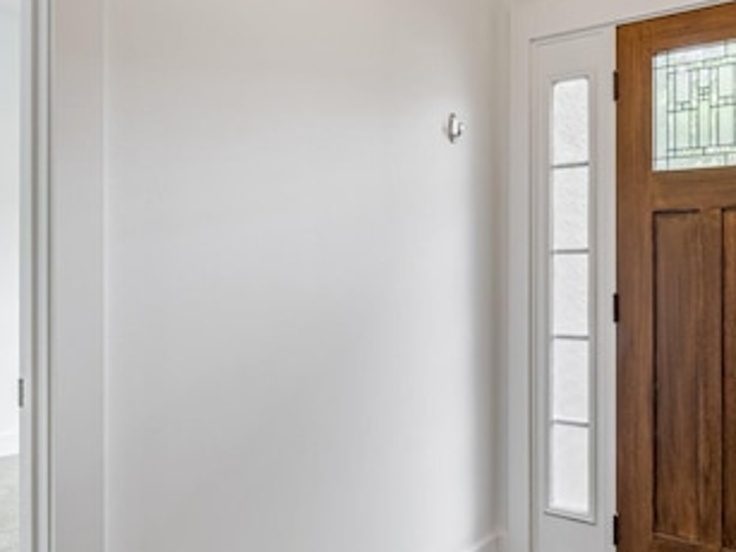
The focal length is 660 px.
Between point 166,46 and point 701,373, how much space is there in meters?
1.96

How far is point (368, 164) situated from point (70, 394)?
1.13 m

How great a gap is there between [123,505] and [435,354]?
3.92 feet

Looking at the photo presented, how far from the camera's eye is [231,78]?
6.44 feet

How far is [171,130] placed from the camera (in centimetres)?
185

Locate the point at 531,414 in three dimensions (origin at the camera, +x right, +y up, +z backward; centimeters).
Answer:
(70, -59, -270)

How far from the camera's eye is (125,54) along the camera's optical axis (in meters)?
1.76

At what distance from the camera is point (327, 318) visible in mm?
2209

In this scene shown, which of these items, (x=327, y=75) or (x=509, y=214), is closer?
(x=327, y=75)

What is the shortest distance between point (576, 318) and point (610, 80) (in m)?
0.97

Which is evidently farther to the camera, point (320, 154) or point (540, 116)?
point (540, 116)

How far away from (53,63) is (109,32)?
0.54 feet

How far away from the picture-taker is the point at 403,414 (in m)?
2.46

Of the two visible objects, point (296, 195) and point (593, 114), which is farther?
point (593, 114)

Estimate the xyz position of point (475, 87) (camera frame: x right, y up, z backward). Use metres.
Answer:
(0.47, 0.80, -2.74)

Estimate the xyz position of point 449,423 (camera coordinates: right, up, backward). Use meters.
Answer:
(0.34, -0.59, -2.64)

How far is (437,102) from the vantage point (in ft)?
8.47

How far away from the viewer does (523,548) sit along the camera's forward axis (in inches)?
107

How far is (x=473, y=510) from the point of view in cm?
273

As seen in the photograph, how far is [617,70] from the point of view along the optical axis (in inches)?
95.3

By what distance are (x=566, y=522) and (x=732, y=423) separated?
2.76 feet
